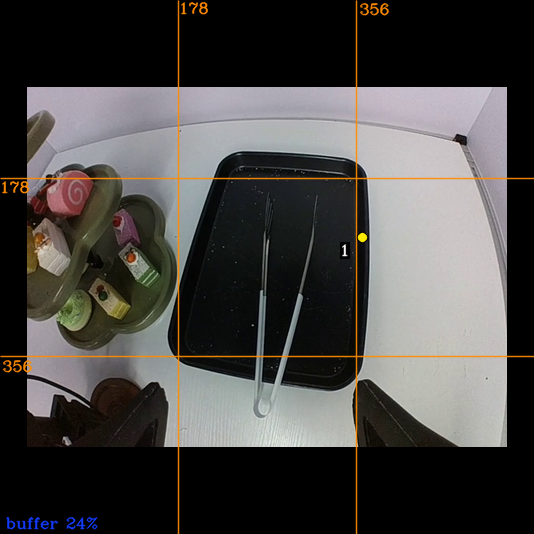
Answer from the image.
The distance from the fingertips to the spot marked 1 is 289 millimeters.
